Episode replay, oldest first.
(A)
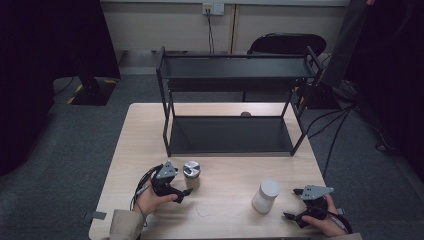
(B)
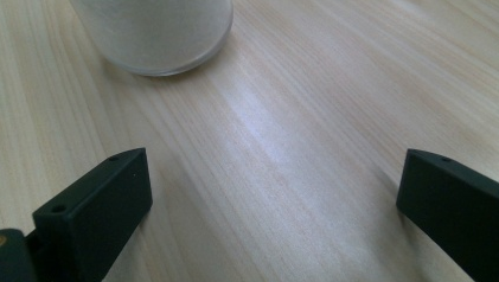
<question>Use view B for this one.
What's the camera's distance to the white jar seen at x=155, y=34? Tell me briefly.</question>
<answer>The white jar seen at x=155, y=34 sits about 14.3 centimeters away.</answer>
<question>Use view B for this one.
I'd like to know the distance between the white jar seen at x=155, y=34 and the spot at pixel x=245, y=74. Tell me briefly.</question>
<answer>6.3 centimeters or so.</answer>
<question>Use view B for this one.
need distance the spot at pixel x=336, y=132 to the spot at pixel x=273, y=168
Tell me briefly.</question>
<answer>roughly 4.7 centimeters</answer>
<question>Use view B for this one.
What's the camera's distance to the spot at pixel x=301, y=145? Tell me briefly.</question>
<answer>It's 15.5 centimeters away.</answer>
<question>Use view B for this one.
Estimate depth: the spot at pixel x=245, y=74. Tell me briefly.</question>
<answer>It's 18.0 centimeters away.</answer>
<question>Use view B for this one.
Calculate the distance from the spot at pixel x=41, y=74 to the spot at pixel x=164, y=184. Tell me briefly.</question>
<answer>I'd say 12.4 centimeters.</answer>
